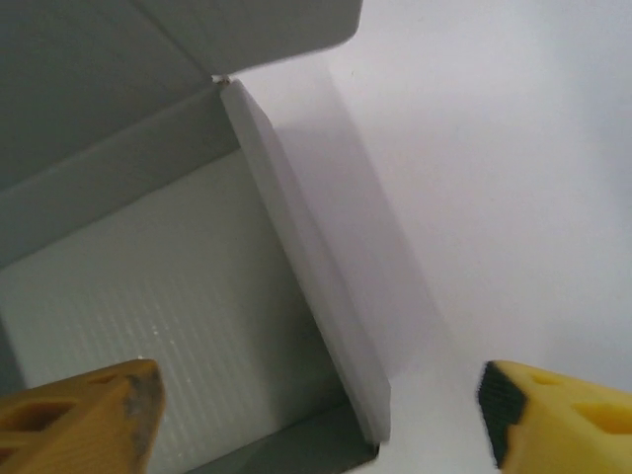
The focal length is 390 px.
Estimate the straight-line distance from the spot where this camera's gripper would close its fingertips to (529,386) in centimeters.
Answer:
4.5

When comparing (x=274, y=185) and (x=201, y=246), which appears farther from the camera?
(x=201, y=246)

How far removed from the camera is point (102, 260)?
148 mm

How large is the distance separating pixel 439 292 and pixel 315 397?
57 millimetres

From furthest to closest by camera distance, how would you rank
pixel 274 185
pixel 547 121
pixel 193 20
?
pixel 547 121 → pixel 274 185 → pixel 193 20

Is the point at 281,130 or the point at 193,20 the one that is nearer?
the point at 193,20

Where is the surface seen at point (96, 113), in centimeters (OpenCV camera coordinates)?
(-5.3, -2.9, 9.1)

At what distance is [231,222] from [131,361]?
0.214 feet

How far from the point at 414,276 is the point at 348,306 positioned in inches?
1.04

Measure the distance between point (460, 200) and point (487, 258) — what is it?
0.072 feet

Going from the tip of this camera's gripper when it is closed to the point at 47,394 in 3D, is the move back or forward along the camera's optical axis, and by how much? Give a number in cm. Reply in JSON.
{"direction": "back", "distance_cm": 2.0}

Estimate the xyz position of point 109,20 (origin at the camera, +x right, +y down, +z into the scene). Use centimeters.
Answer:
(-3.8, -3.9, 6.9)

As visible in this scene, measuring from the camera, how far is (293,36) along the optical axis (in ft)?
0.273

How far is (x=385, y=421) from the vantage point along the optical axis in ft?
0.310

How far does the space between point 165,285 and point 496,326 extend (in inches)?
4.72

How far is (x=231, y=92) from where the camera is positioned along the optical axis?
99 millimetres

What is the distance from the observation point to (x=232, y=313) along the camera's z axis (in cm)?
14.1

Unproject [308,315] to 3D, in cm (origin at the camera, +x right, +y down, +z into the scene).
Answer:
(-0.3, 2.8, 13.8)

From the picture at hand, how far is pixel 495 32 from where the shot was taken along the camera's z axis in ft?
0.452

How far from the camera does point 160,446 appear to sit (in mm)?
141

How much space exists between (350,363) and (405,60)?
11.0 centimetres

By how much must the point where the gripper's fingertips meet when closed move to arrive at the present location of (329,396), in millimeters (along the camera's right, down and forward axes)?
(3, 21, 42)

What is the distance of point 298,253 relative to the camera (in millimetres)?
93

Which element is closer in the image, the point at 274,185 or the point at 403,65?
the point at 274,185

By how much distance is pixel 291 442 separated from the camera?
124 millimetres

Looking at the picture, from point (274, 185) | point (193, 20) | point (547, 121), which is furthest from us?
point (547, 121)

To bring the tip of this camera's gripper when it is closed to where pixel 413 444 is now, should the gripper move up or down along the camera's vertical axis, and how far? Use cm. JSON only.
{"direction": "down", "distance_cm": 3.7}
